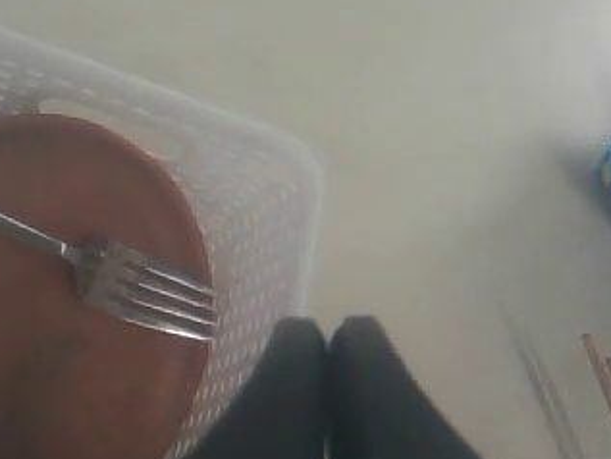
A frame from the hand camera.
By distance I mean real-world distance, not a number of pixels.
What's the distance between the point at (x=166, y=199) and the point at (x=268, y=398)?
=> 27 centimetres.
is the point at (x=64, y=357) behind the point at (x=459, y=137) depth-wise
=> No.
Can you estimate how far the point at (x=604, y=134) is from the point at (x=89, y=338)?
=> 34 centimetres.
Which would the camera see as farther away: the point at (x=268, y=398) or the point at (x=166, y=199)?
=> The point at (x=166, y=199).
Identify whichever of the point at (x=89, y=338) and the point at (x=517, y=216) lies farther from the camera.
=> The point at (x=517, y=216).
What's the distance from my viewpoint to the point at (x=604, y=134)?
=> 56 centimetres.
